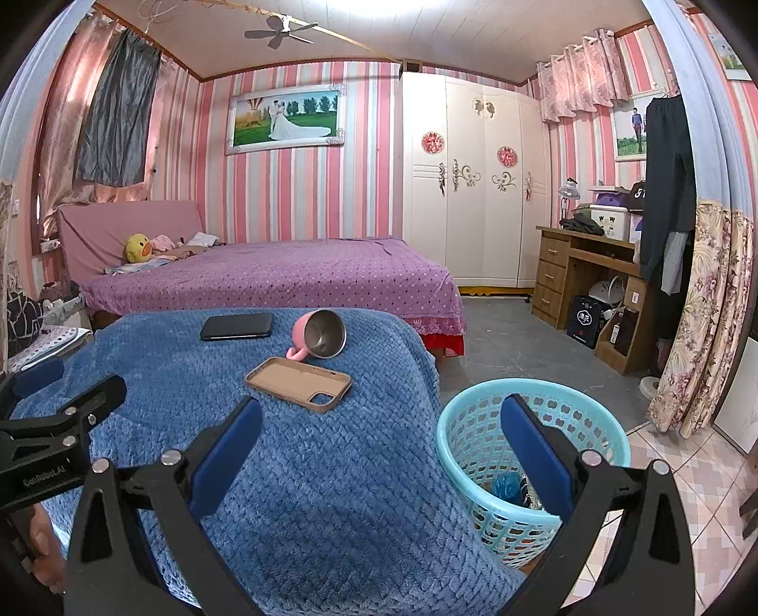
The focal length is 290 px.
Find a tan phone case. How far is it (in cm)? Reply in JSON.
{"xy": [293, 381], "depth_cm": 39.1}
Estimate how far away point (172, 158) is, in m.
2.134
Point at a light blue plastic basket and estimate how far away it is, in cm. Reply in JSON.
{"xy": [474, 452], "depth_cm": 40.3}
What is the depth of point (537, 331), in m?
1.869
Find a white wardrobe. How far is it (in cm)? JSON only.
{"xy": [474, 225], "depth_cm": 251.3}
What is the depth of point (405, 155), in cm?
226.7
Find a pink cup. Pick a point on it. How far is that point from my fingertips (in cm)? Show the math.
Where the fingertips would meet: at (382, 391), depth ≈ 12.9 cm
Pink cup: at (320, 334), depth ≈ 49.4 cm
Forward = object depth - fingertip depth = 49.4 - 12.9 = 36.5 cm
Right of the fingertips ≈ -10.3 cm
Down from the fingertips ≈ 0.4 cm
Distance = sqrt(forward^2 + right^2 + down^2) = sqrt(36.5^2 + (-10.3)^2 + 0.4^2) = 37.9 cm
